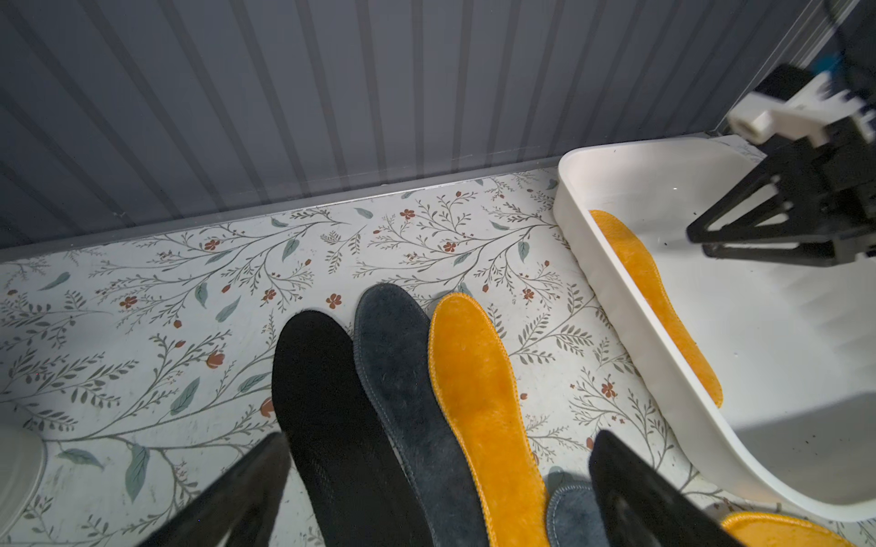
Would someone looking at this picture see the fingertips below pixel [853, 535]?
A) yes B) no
B)
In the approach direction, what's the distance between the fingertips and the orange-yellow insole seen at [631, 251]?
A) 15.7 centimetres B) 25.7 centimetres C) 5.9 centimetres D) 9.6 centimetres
B)
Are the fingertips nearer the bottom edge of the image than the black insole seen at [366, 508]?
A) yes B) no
B)
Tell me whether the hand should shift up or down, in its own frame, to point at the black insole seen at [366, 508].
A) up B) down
B)
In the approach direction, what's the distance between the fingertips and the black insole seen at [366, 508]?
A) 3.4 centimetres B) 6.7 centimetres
B)
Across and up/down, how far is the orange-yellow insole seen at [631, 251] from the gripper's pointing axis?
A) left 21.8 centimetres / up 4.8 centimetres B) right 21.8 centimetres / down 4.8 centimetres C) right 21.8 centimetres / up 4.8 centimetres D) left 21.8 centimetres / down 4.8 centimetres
B)
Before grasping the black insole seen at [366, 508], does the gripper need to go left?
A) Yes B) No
A)
